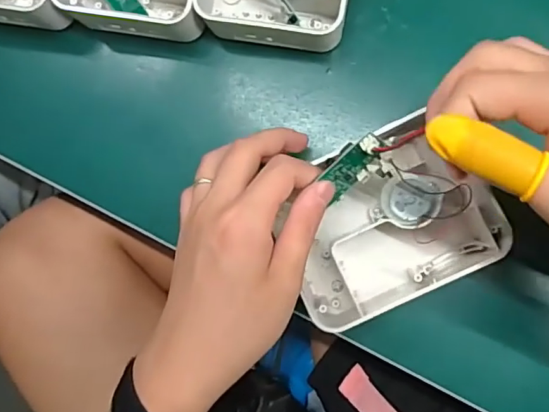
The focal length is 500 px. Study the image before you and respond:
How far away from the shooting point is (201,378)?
0.845 ft

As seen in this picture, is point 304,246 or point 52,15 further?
point 52,15

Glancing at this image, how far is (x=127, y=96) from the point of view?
0.374m

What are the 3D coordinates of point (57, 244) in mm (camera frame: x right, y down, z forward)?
(-180, 30, 432)

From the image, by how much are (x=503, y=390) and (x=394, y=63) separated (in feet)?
0.735

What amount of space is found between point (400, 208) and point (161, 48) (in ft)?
0.677

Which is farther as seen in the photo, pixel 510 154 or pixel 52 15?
pixel 52 15

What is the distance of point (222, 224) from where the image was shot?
0.261 meters

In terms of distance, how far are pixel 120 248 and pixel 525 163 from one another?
1.183 ft

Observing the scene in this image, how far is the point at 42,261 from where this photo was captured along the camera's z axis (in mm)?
427

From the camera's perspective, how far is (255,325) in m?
0.265

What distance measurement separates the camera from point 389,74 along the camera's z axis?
34.0 centimetres

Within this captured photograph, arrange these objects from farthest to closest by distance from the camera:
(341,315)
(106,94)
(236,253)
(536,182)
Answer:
(106,94) > (341,315) > (236,253) > (536,182)

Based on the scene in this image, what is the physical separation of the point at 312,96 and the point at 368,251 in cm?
11.4

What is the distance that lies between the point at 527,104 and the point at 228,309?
0.542 feet

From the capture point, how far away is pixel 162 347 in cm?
27.5

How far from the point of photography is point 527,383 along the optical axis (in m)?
0.316

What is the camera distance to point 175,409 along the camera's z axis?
0.849ft

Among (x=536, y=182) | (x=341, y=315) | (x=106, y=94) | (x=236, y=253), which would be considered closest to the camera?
(x=536, y=182)

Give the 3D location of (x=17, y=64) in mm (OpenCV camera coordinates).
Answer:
(-195, -110, 383)

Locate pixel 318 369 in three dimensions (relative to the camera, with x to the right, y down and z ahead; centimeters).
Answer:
(4.7, 16.4, 52.7)

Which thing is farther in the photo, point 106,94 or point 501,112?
point 106,94

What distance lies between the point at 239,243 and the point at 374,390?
280mm
